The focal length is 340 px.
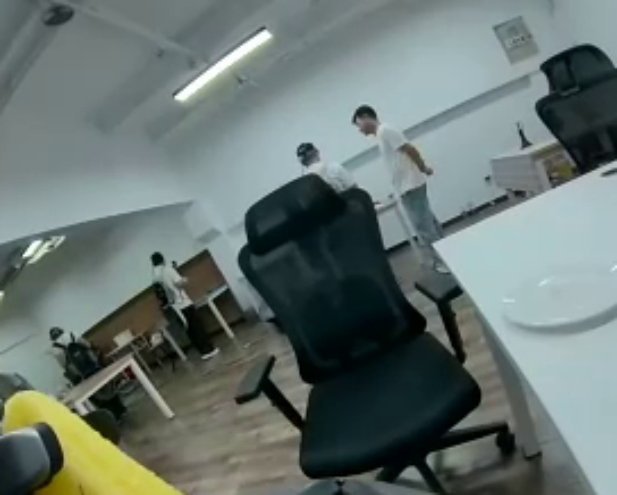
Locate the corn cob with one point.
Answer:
(78, 457)

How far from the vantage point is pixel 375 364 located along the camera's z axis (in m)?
1.073

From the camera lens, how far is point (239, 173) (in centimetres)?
509.0

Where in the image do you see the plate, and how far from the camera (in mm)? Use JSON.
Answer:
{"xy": [568, 294], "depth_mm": 318}

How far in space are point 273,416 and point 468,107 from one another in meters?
4.285

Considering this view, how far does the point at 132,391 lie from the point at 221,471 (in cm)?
389.5

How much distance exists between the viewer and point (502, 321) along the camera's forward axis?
35.7 centimetres

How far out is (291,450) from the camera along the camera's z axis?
1.600m

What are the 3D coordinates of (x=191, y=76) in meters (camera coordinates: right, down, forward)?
(-1.403, -2.077, 3.981)

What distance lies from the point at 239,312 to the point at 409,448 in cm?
504.9

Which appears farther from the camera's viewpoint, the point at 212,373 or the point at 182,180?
the point at 182,180

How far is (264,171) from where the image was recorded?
4996 millimetres

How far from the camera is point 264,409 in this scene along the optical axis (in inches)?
87.91

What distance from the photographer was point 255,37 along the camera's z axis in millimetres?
3276

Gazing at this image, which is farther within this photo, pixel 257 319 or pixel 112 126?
pixel 257 319

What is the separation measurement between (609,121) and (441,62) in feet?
11.643

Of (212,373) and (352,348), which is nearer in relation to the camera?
(352,348)

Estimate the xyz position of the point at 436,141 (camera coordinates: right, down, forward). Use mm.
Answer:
(1657, -1431, 4357)

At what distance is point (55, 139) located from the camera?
132.86 inches
